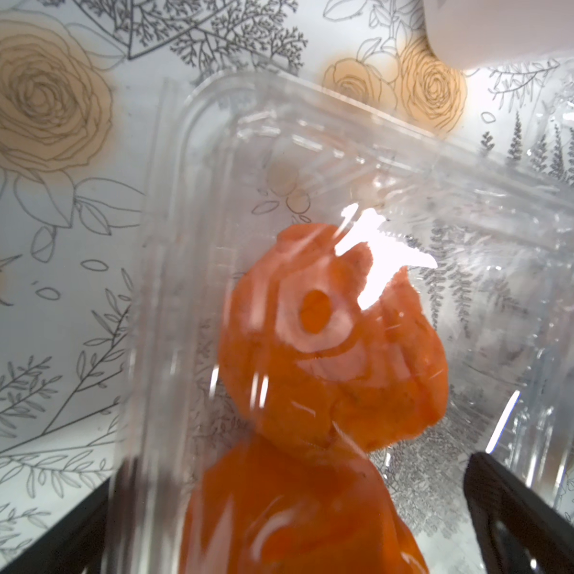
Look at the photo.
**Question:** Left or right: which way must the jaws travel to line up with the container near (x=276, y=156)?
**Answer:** left

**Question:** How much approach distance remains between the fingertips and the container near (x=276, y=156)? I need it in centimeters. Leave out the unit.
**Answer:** 6.7

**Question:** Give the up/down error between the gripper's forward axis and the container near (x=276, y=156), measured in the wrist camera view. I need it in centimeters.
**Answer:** up 7.4

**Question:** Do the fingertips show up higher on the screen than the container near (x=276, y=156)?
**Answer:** no

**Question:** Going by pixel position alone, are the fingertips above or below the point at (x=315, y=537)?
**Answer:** above

